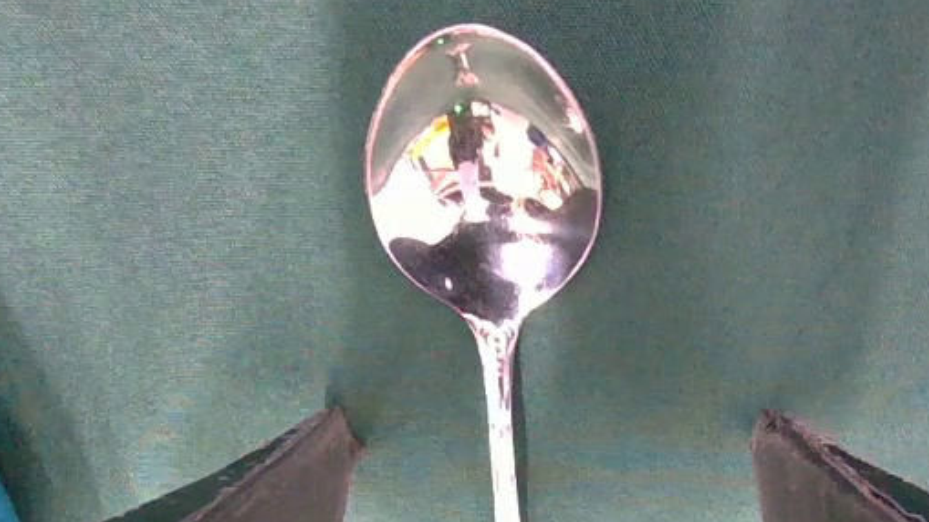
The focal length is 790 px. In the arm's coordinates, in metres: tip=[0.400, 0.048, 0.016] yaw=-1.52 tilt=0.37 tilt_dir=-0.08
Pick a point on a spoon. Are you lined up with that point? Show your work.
Spoon: at (479, 152)
Going straight down, the gripper lands at: (549, 422)
Error right in the image ≈ -0.010 m
Error up in the image ≈ 0.057 m
Image right, in the arm's axes = (cos(yaw), sin(yaw)) = (cos(-1.52), sin(-1.52)) = (0.051, -0.999)
Image up, in the arm's axes = (-sin(yaw), cos(yaw)) = (0.999, 0.051)
Move = error right × image right + error up × image up = -0.010 × (0.051, -0.999) + 0.057 × (0.999, 0.051) = (0.056, 0.013) m
Goal = tip + move = (0.400, 0.048) + (0.056, 0.013) = (0.456, 0.061) m
Length of the move = √(0.056² + 0.013²) = 0.057 m
Lined up (within 0.02 m)? 0.057 ≥ 0.02, so no
